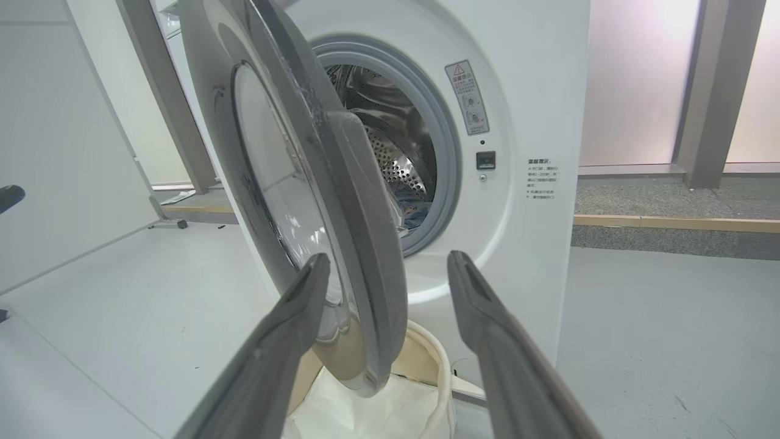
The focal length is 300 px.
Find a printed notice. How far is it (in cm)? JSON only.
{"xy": [543, 169], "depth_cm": 32.1}
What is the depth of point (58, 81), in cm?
147.4
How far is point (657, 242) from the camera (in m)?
0.85
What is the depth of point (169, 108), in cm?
178.6
